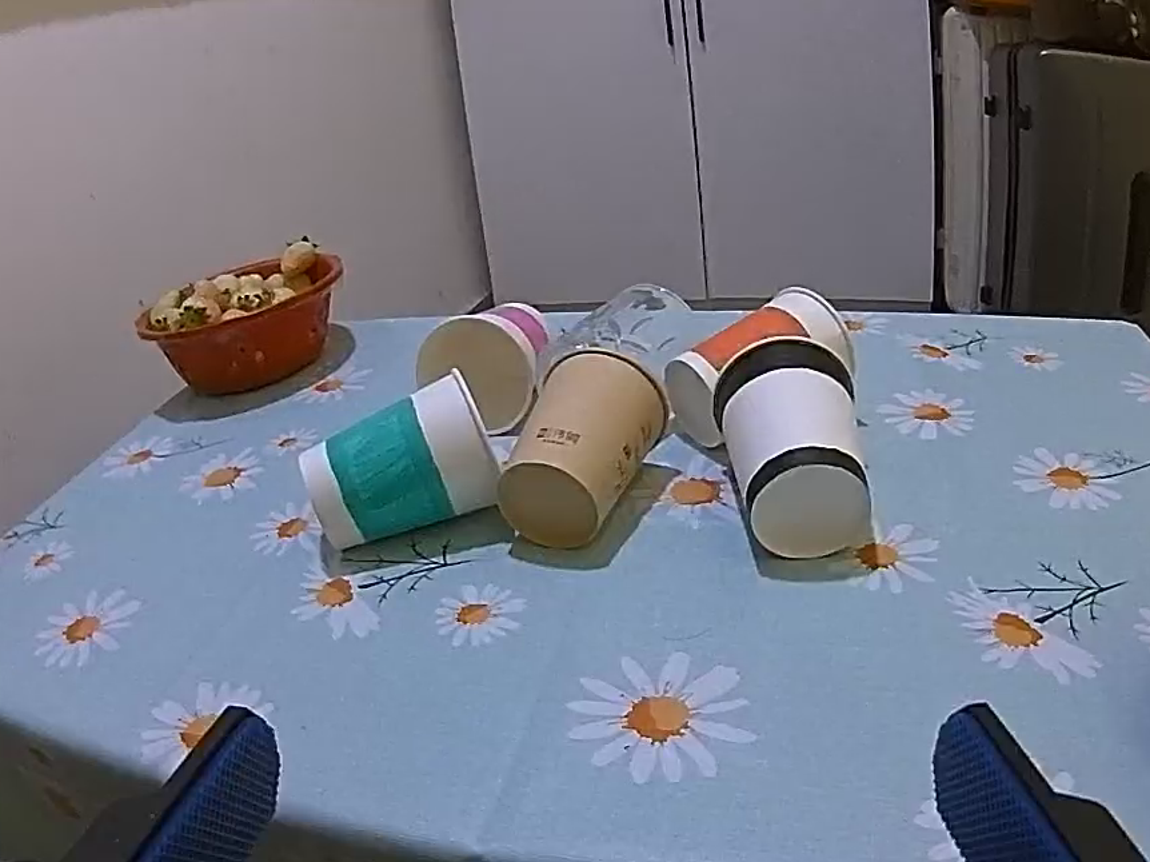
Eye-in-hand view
what length is the brown paper cup at <585, 450>
Roughly is fine. Spell it out. -> ten centimetres
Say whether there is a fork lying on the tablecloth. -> No, there is no fork on the tablecloth.
Does a 11 centimetres opening suffice to grasp the teal-banded white cup at <398, 463> across its width? True or false? -> true
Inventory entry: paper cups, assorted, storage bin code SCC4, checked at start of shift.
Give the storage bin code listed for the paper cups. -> SCC4
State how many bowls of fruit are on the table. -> One bowl
Looking at the brown paper cup at <585, 450>, how wide is it? Roughly is fine. Spell it out. -> six centimetres
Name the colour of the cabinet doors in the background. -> White or pale grey
